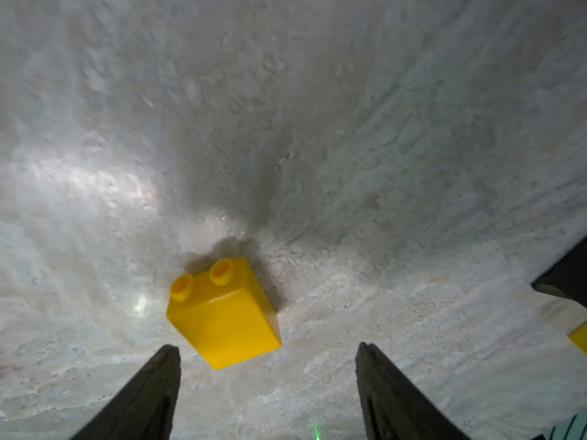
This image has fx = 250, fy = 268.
Q1. What translation, sideways and vertical only, points the jaws at the yellow brick located at column 222, row 314? Use centimeters. Round it.
A1. 2 left, then 2 up

